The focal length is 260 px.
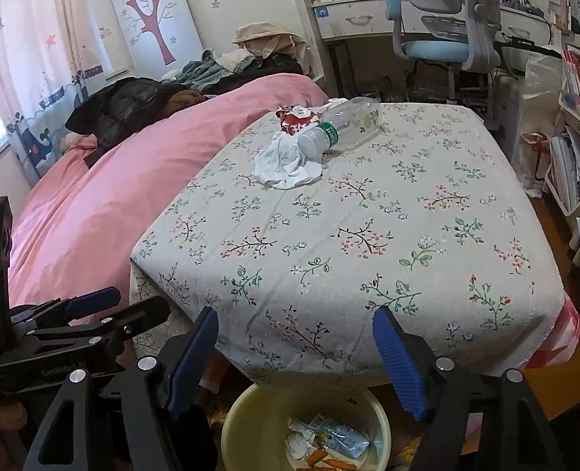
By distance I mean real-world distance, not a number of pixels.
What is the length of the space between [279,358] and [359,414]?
278 mm

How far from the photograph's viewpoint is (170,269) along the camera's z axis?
279mm

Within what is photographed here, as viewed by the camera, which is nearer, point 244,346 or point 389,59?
point 244,346

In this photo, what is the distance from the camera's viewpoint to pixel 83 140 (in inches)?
39.21

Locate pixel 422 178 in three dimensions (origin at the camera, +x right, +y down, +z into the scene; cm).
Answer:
(16.0, -7.0, 28.5)

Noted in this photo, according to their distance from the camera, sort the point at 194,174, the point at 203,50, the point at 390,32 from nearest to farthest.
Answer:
the point at 194,174, the point at 390,32, the point at 203,50

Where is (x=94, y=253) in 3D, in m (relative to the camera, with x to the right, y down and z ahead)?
(-0.310, 0.025, 0.331)

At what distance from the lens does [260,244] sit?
26.7 cm

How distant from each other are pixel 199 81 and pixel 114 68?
968 mm

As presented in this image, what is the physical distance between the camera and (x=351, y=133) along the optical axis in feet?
1.232

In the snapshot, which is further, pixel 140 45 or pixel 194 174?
pixel 140 45

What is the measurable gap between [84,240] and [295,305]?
0.367 metres

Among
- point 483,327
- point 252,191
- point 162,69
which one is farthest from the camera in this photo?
point 162,69

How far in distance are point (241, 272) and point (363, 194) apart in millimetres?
160

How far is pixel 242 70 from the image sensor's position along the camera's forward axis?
3.134 ft

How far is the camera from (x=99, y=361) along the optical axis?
8.8 cm

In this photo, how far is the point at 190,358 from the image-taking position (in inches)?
2.96

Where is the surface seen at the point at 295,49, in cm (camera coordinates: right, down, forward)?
(2.1, -87.3, 101.2)

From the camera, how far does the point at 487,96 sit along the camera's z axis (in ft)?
3.310

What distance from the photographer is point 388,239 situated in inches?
8.96

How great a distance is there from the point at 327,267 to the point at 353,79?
1.802 meters

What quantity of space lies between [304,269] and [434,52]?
924 millimetres

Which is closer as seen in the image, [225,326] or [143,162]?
[225,326]
